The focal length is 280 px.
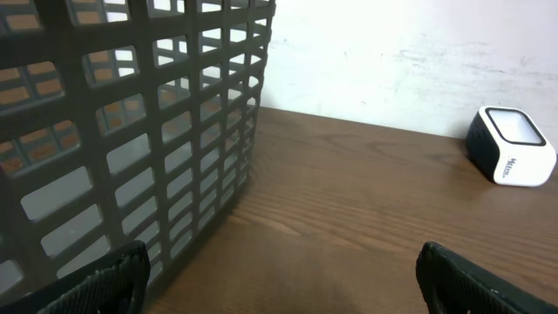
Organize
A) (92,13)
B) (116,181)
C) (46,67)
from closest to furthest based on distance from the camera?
(116,181) < (46,67) < (92,13)

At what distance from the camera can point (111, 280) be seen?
80mm

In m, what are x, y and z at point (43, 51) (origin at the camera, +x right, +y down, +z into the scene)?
(-0.079, -0.035, 0.093)

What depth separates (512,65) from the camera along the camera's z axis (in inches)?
19.65

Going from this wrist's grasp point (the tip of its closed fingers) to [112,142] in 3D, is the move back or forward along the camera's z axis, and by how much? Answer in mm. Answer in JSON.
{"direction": "forward", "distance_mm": 37}

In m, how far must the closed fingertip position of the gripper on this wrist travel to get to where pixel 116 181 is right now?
0.10

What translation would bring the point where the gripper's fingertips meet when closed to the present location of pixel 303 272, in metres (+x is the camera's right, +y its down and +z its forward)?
(0.024, 0.083, 0.190)

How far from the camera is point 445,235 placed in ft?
1.13

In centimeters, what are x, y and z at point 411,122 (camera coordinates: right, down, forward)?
(27.3, -7.2, 58.9)

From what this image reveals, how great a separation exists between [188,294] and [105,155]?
6.98 inches

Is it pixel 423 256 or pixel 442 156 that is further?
pixel 442 156

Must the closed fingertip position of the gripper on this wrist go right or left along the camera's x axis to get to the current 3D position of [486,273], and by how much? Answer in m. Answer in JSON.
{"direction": "right", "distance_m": 0.052}

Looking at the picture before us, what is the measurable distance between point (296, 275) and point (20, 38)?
0.27 metres

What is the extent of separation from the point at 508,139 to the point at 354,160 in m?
0.24

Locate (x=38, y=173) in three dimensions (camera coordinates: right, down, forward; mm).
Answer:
(-92, 6, 106)

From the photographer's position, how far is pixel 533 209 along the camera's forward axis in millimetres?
400

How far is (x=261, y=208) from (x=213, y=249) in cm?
8.2

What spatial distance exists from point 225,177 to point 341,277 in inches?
6.05

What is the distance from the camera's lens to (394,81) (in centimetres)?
55.7

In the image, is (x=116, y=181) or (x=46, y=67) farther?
(x=46, y=67)

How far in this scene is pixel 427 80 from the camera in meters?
0.54

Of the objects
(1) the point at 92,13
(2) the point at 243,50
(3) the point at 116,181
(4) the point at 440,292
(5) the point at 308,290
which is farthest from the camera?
(1) the point at 92,13

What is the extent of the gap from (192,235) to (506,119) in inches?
20.49

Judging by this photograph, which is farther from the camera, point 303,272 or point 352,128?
point 352,128

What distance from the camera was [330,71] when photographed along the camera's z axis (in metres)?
0.57

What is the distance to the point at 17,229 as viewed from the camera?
0.349 feet

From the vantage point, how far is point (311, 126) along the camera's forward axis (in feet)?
1.89
